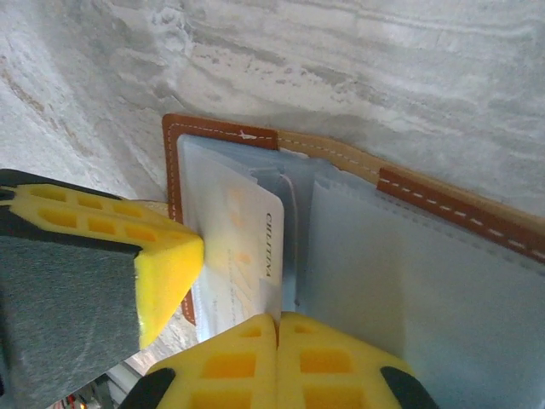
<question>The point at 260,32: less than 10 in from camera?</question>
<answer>Yes</answer>
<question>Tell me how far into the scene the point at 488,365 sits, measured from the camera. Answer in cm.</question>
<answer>About 7.9 cm</answer>
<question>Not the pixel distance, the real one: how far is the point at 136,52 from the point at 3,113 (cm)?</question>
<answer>About 18.3 cm</answer>
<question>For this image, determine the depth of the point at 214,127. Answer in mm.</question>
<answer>About 120 mm</answer>
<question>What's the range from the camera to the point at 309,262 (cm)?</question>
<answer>About 10.5 cm</answer>
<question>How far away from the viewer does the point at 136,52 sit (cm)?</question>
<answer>About 13.6 cm</answer>
